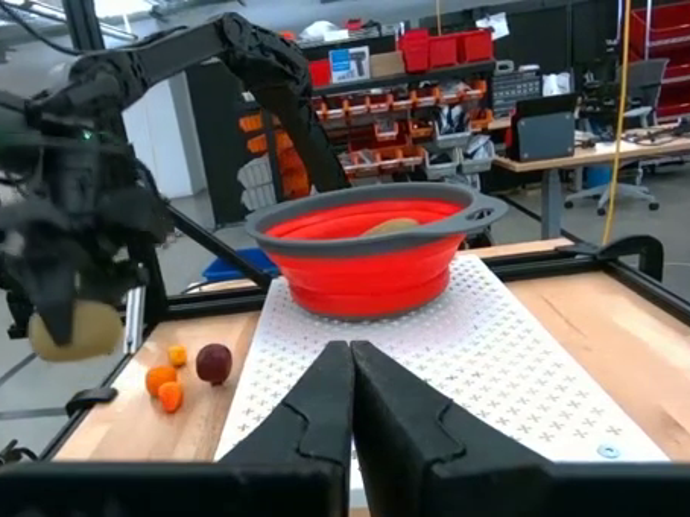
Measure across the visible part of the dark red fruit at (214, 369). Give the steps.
Physical size ≈ 4.8 cm
Edge pixels: (214, 344), (214, 383)
Size in pixels = 383 − 344 = 39 px
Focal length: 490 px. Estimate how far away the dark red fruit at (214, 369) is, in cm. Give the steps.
Distance = focal length × physical size / size in pixels = 490 × 4.8 / 39 = 60.3 cm
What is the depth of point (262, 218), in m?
0.47
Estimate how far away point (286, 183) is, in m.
3.03
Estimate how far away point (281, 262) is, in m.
0.39
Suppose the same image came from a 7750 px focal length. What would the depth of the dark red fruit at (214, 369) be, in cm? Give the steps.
Distance = focal length × physical size / size in pixels = 7750 × 4.8 / 39 = 953.8 cm
